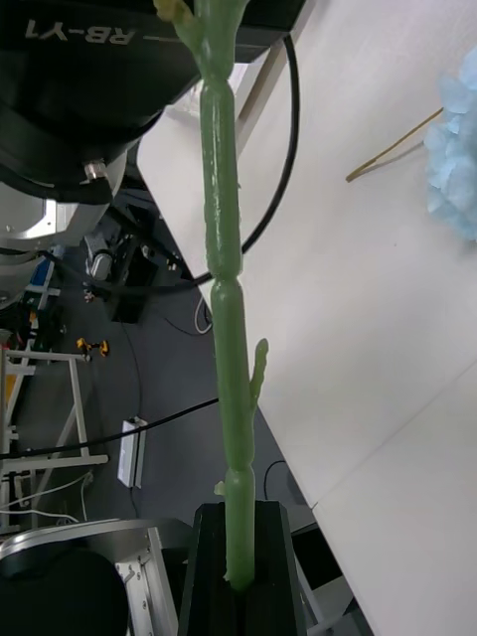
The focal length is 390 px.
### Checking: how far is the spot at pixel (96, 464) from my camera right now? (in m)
About 2.93 meters.

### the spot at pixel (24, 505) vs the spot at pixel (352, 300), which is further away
The spot at pixel (24, 505).

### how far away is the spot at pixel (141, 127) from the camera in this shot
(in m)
About 0.17 meters.

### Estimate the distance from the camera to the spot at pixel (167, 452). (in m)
About 2.11 meters.

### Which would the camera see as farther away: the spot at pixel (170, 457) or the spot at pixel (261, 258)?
The spot at pixel (170, 457).

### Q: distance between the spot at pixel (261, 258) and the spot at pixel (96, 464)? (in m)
About 2.90 meters.

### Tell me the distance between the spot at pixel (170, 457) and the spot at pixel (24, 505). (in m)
About 3.03 meters.

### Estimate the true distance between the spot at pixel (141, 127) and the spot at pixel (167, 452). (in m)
About 2.12 meters.

